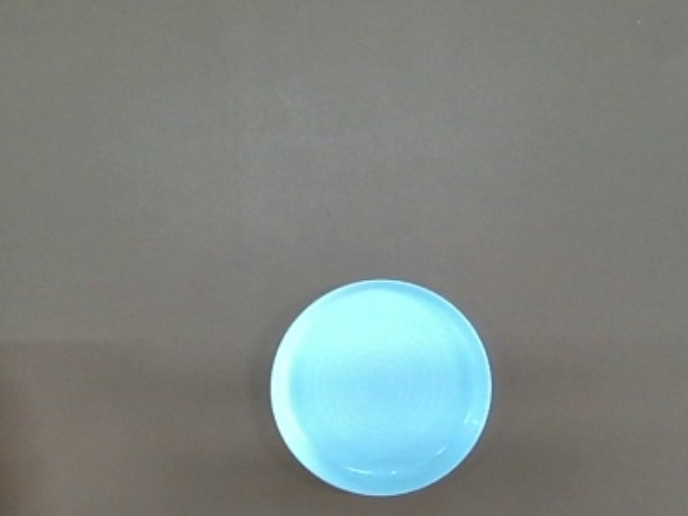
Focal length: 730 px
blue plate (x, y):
x=384, y=386
